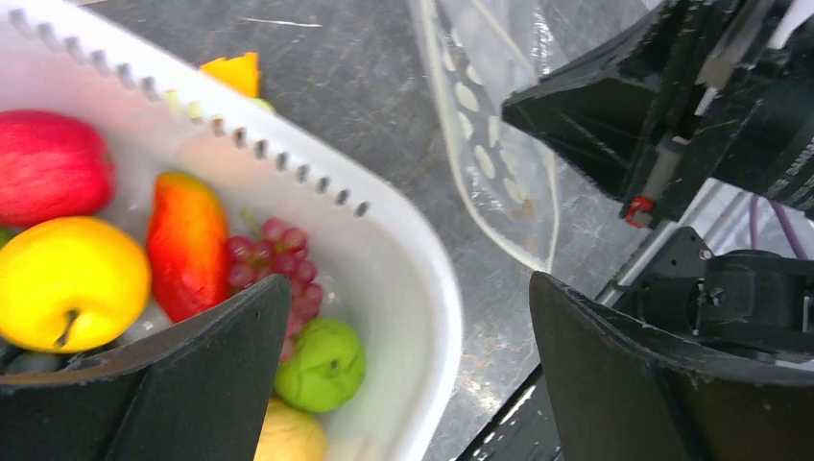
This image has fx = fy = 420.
1. I'm about to grab the green apple @ <321, 376>. How wide is it?
(A) 0.026m
(B) 0.014m
(C) 0.050m
(D) 0.095m
C
2. So which is further, the food @ <187, 234> or the yellow fruit @ <75, 264>?
(A) the food
(B) the yellow fruit
A
3. At what distance from the camera does the green apple @ <321, 376> appear?
(A) 0.712m
(B) 0.165m
(C) 0.437m
(D) 0.268m
D
